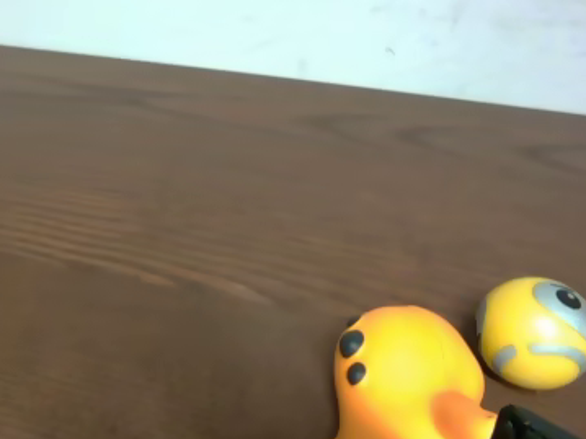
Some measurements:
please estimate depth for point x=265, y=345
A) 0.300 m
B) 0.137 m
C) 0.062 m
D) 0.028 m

A

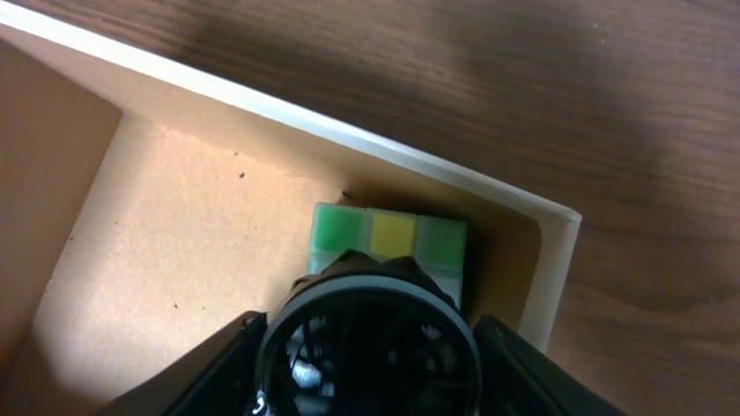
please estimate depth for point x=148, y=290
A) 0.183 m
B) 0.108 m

A

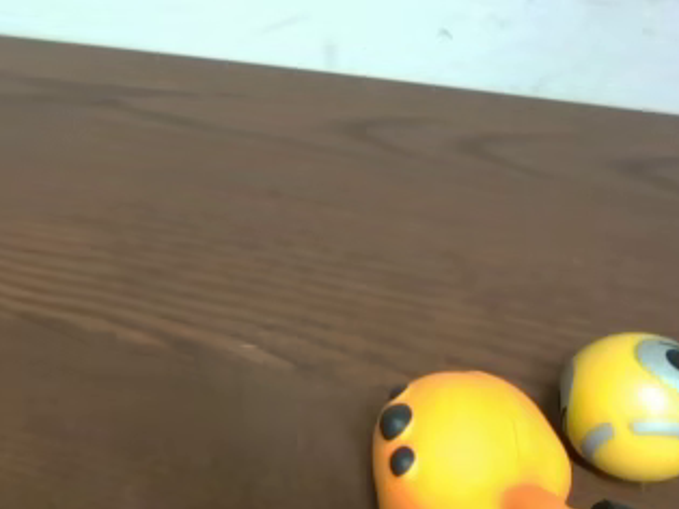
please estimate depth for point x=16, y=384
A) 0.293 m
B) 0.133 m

A

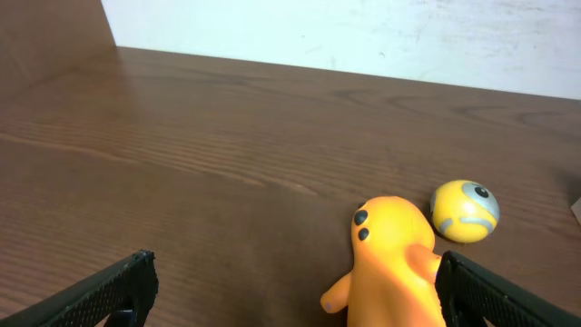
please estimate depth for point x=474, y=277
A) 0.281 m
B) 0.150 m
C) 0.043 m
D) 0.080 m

D

